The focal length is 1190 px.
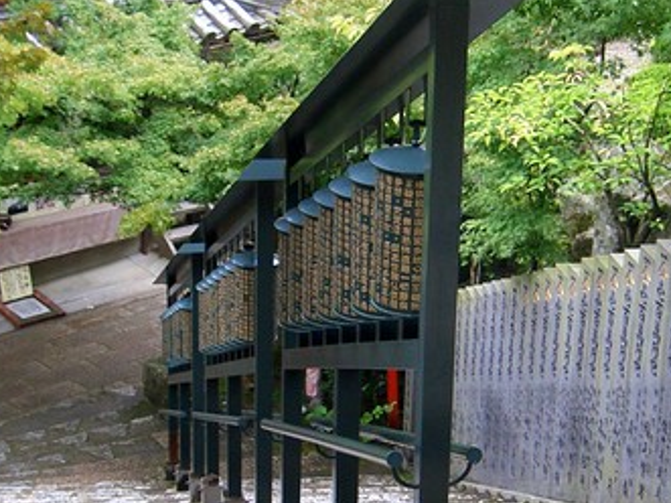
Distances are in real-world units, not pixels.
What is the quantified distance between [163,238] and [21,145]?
9.16 meters

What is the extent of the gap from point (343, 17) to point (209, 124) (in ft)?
7.37

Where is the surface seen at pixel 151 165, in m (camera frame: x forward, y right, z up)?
(13.79, -2.12, 0.98)

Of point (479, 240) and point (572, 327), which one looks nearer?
point (572, 327)

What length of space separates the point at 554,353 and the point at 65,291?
1480 cm

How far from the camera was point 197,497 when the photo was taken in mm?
9282

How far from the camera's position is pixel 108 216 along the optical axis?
23.0 metres

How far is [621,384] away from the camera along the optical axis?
26.1 feet

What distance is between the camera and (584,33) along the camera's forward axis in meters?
6.86

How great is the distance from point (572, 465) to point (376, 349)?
571 cm

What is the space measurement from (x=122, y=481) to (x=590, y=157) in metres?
6.27

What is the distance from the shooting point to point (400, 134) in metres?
3.43

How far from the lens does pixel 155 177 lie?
1357 centimetres

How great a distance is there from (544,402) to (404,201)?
666 cm

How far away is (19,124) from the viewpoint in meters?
14.2

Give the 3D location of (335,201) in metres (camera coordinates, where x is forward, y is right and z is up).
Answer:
(3.98, 0.00, 0.16)

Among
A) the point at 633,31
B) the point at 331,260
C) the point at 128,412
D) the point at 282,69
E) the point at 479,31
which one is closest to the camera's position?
the point at 479,31

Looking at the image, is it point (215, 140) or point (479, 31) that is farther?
point (215, 140)

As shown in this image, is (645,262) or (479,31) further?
(645,262)

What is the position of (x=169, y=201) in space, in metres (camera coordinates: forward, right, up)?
(13.70, -1.90, 0.56)

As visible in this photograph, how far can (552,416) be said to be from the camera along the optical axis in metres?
9.35

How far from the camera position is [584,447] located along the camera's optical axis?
28.2 feet

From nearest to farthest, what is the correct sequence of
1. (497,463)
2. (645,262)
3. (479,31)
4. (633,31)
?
(479,31)
(633,31)
(645,262)
(497,463)
